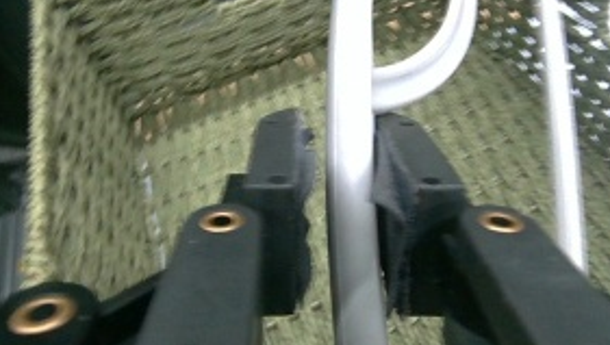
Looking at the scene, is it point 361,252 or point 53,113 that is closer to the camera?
point 361,252

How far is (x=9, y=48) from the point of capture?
123.2cm

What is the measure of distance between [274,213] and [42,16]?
0.712 feet

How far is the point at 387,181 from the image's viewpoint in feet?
0.302

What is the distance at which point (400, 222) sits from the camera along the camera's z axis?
0.085 m

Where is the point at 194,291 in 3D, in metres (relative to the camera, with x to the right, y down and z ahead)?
(-0.015, 0.016, 0.063)

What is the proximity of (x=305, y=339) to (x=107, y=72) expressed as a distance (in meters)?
0.210

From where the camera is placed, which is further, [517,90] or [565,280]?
[517,90]

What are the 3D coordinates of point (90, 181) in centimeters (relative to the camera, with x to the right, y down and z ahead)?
(-10.4, 0.4, 22.7)

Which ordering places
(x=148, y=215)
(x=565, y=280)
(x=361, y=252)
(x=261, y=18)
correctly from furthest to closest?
1. (x=261, y=18)
2. (x=148, y=215)
3. (x=361, y=252)
4. (x=565, y=280)

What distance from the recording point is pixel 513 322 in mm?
59

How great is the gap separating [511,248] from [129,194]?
241mm

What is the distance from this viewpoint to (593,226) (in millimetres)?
234

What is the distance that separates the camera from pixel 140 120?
0.333 meters

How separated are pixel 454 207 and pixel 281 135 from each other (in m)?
0.039

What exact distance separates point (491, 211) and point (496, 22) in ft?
0.841

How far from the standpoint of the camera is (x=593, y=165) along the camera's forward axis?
25.2 cm

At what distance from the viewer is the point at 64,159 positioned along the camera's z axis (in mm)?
205

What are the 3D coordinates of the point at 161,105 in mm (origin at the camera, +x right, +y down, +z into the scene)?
(-102, -48, 333)

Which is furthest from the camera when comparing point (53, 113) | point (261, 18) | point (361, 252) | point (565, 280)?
point (261, 18)

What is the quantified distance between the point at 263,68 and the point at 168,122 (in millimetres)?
78

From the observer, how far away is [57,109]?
0.699 feet

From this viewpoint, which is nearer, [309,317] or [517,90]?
[309,317]
